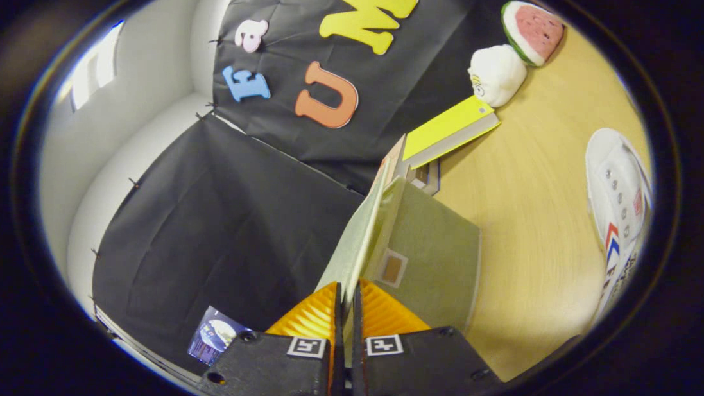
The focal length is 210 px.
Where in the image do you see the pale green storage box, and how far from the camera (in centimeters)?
(439, 253), 21.8 centimeters

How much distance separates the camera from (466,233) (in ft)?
0.85

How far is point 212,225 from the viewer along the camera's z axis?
2.943 feet

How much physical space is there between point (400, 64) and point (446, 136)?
16.04 inches

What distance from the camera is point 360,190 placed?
3.735ft

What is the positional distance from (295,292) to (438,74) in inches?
47.79

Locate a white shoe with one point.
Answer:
[619, 205]

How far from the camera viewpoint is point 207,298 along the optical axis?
28.98 inches

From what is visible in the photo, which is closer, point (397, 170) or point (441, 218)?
point (441, 218)

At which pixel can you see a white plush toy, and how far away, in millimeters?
(496, 75), 275 millimeters

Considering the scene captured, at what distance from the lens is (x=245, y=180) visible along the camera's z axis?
1030mm

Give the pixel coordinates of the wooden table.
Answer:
(528,214)

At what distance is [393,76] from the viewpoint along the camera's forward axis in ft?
2.05

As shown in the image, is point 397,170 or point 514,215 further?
point 397,170

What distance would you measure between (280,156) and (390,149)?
625 mm

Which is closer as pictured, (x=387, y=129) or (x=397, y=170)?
(x=397, y=170)

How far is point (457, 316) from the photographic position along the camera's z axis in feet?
0.62

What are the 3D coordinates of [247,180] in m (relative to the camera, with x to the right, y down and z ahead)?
(-0.574, -0.107, 1.032)

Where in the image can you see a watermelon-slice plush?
[533, 31]

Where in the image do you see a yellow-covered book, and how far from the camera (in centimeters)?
(448, 128), 44.4 centimeters

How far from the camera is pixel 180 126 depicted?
1303 millimetres

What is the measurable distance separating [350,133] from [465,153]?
58.3 centimetres

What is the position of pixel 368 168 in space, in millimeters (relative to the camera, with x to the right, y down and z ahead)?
(83, -173, 1052)
